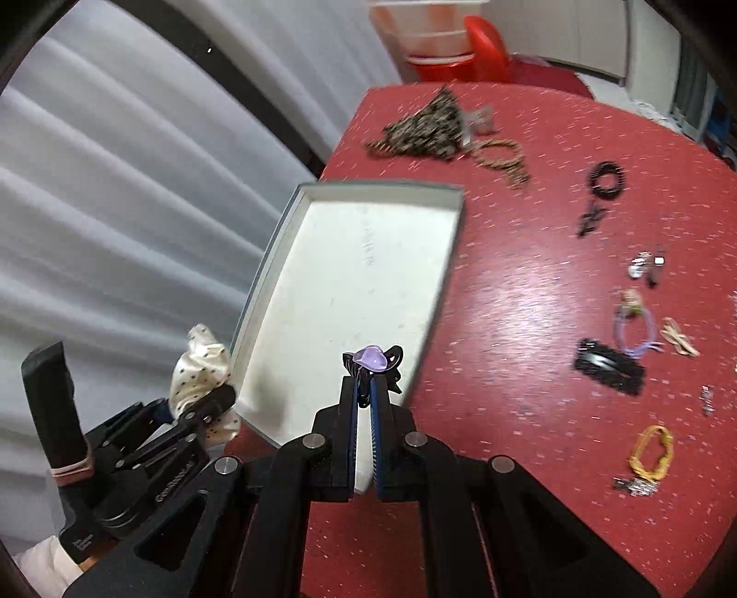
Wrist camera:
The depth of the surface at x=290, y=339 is 31.5 centimetres.
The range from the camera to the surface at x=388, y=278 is 28.2 centimetres.
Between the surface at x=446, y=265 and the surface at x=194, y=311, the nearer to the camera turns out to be the surface at x=446, y=265.
